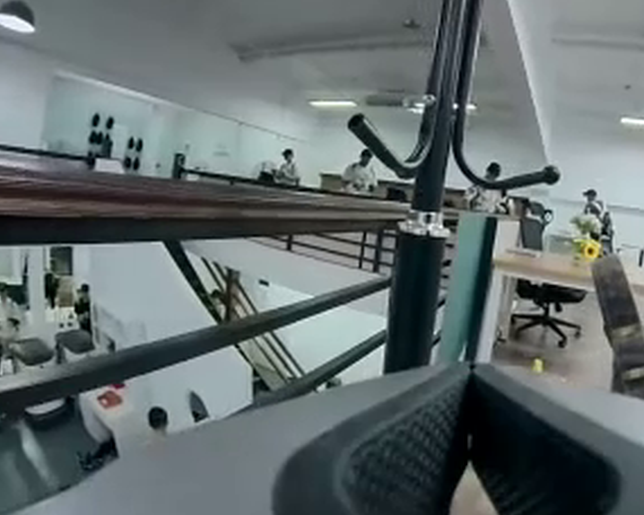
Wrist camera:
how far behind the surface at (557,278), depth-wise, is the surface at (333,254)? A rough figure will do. 3.0 m
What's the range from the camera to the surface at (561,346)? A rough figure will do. 2.2 m
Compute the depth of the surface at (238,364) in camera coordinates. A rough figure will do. 3.6 m
